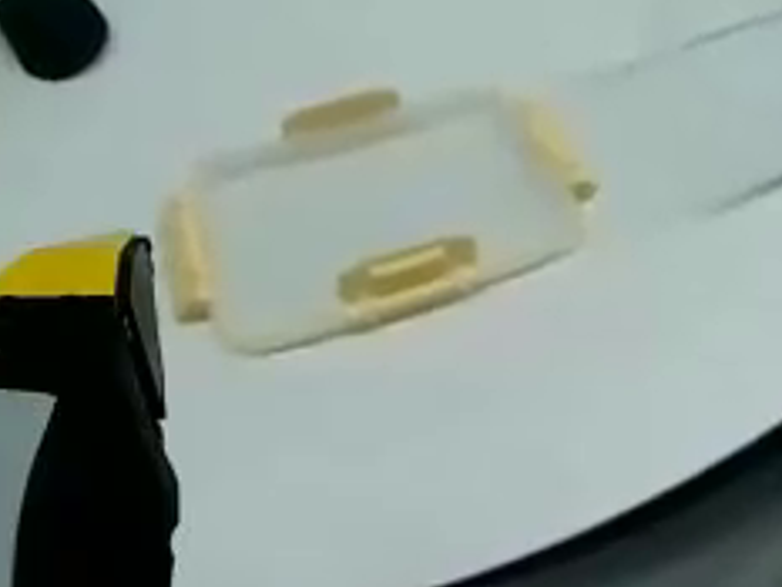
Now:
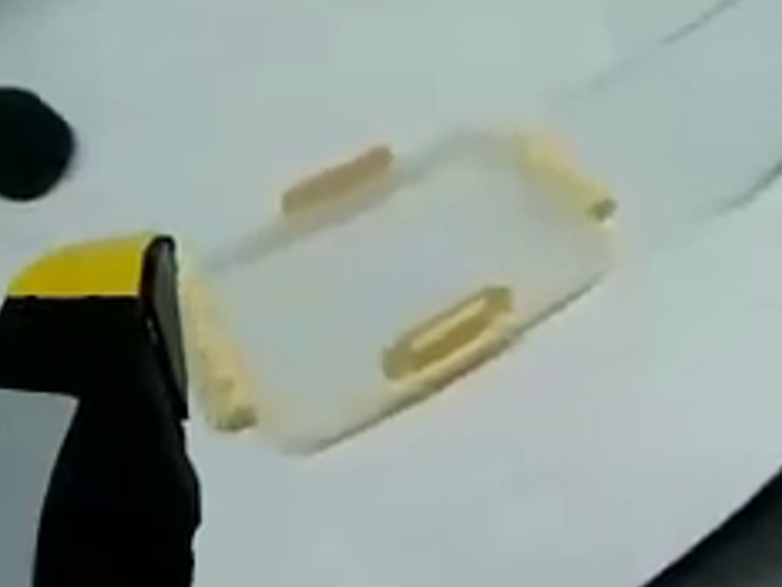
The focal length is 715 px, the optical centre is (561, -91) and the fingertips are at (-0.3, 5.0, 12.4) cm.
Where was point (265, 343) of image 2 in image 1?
[235, 248]
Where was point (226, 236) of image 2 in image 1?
[226, 147]
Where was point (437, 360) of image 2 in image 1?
[392, 294]
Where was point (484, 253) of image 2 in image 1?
[463, 207]
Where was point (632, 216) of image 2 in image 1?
[612, 201]
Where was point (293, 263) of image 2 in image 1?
[281, 182]
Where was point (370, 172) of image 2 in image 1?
[368, 112]
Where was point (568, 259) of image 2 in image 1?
[540, 229]
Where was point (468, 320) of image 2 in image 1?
[426, 263]
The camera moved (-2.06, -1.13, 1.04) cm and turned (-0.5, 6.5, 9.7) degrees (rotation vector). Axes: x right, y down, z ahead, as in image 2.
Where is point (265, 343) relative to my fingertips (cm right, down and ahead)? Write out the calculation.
In image 1: (235, 248)
Lens distortion: too large to triangulate
Estimated depth ≈ 24.7 cm
Right of the camera ≈ -12.8 cm
Down from the camera ≈ 18.7 cm
Offset = (right, down, depth) - fingertips = (-12.8, 18.7, 24.7) - (-0.3, 5.0, 12.4) = (-12.5, 13.7, 12.3) cm
Is that point where the fingertips would close? no
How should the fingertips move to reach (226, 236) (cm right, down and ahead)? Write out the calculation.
In image 1: (226, 147)
Lens distortion: too large to triangulate
Estimated depth ≈ 29.5 cm
Right of the camera ≈ -16.4 cm
Down from the camera ≈ 16.0 cm
Offset = (right, down, depth) - fingertips = (-16.4, 16.0, 29.5) - (-0.3, 5.0, 12.4) = (-16.1, 11.0, 17.1) cm
Is that point where the fingertips would close? no
